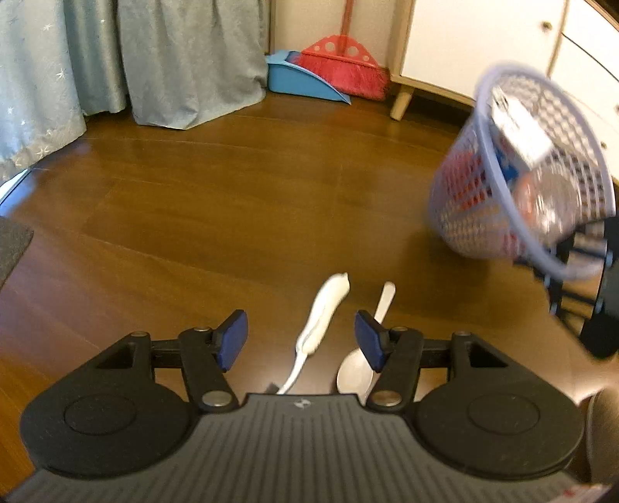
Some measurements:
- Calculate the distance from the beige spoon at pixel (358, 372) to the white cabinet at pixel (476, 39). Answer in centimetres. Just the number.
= 70.2
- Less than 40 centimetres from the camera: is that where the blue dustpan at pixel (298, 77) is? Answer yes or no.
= No.
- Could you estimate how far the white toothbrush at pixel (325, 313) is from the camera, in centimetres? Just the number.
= 30.3
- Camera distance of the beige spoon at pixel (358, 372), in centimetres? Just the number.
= 26.1
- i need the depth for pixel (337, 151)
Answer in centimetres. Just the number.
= 54.8
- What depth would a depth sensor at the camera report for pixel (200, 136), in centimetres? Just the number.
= 57.0
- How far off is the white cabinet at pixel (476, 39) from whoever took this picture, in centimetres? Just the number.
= 43.8
